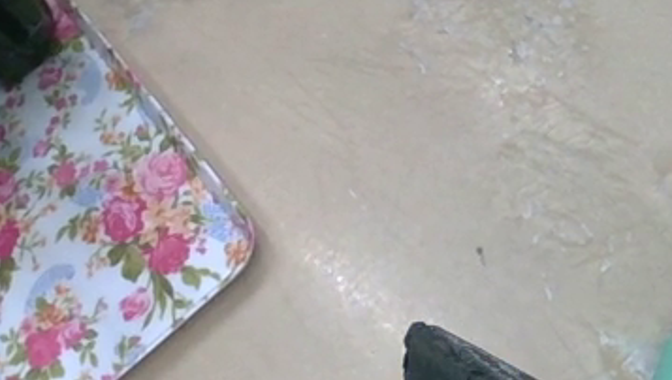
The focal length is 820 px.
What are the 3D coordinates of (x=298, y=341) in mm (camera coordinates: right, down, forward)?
(-19, 74, 400)

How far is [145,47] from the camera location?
1.651ft

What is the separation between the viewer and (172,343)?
0.419 m

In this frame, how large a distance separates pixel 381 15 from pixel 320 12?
0.035 metres

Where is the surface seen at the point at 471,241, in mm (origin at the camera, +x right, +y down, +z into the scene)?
(60, 24, 396)

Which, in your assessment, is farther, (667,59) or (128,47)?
(128,47)

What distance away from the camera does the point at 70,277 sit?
0.451 meters

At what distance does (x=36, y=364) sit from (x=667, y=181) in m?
0.325

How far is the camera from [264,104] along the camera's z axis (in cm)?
45.9

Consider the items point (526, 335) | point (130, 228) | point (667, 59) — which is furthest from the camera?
point (130, 228)

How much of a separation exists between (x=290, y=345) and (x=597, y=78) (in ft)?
0.618

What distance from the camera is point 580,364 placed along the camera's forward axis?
1.187 ft

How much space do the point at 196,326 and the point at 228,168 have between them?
9.0 cm

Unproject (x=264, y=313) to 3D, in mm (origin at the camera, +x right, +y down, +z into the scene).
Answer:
(-37, 62, 411)

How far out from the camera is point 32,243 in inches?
18.36

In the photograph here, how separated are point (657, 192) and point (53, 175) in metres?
0.322

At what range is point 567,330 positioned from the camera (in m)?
0.369

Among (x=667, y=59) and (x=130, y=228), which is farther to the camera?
(x=130, y=228)

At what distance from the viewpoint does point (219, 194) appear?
1.436 ft

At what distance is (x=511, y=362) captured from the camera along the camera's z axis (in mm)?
369

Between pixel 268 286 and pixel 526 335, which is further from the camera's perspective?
pixel 268 286

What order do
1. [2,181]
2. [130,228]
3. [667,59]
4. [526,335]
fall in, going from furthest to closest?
[2,181] > [130,228] > [667,59] > [526,335]

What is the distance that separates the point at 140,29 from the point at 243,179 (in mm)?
137
